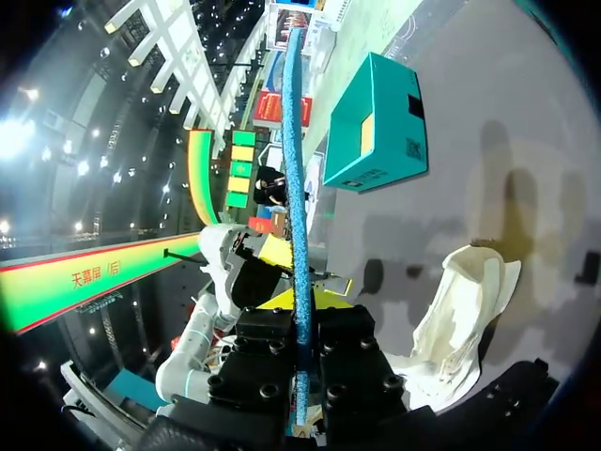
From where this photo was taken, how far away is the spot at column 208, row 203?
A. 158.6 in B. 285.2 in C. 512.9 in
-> B. 285.2 in
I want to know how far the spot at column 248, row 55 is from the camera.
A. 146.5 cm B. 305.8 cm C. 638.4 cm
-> C. 638.4 cm
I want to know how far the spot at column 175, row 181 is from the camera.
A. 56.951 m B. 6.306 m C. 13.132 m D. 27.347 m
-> B. 6.306 m
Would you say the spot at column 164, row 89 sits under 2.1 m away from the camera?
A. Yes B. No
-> B. No
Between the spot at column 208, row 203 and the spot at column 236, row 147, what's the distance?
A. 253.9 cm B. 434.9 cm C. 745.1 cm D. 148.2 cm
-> A. 253.9 cm
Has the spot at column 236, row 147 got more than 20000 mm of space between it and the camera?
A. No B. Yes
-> A. No
